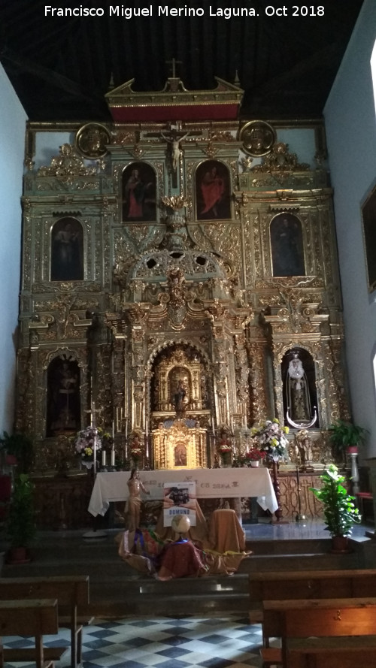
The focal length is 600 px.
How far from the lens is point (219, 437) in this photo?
13.5 metres

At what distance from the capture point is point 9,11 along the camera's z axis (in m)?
13.4

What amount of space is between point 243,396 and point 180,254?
3.85 m

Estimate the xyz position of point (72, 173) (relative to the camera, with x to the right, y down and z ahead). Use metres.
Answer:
(-3.08, -4.28, 16.14)

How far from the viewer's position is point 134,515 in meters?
9.68

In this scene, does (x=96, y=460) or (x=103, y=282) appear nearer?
(x=96, y=460)

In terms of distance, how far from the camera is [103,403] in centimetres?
1452

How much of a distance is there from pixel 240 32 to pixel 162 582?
12492 millimetres

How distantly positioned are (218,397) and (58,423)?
3.87 meters

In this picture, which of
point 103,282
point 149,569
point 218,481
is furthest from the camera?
point 103,282

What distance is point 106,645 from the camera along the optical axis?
6.91 meters

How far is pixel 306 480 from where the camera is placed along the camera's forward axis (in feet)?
44.8

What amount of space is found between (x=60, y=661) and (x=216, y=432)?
7625mm

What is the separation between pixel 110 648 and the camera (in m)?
6.78

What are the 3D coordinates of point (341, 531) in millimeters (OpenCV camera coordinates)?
(2433, 3129, 9555)

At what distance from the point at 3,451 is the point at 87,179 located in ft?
24.3

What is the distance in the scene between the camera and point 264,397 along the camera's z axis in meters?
14.7

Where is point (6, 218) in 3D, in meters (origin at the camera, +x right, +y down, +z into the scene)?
(-4.35, -2.77, 14.45)

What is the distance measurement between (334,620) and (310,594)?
1446 millimetres

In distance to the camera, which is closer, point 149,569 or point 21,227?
point 149,569

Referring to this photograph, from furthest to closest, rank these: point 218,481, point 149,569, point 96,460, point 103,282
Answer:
point 103,282 > point 96,460 > point 218,481 > point 149,569

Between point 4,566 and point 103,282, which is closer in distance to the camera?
point 4,566

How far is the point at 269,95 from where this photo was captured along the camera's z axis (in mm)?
16344
